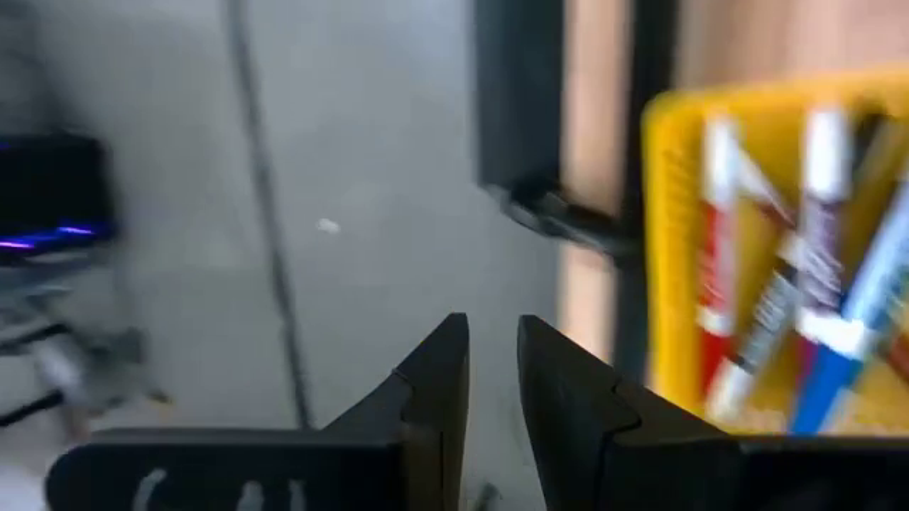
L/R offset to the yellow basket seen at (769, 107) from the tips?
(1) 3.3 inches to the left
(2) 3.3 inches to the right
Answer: (2) 3.3 inches to the right
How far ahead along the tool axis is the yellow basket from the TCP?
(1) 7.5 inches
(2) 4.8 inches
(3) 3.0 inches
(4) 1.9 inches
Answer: (4) 1.9 inches
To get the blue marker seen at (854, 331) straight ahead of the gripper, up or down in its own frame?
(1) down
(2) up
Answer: (1) down
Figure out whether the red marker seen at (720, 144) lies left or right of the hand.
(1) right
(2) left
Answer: (1) right
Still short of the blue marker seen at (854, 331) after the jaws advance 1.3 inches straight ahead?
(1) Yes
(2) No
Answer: (1) Yes
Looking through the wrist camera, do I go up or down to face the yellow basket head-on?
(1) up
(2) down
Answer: (1) up
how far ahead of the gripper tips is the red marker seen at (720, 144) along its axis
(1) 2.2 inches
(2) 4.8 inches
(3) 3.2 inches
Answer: (1) 2.2 inches
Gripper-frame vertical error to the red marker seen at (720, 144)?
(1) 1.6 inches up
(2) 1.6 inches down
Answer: (1) 1.6 inches up
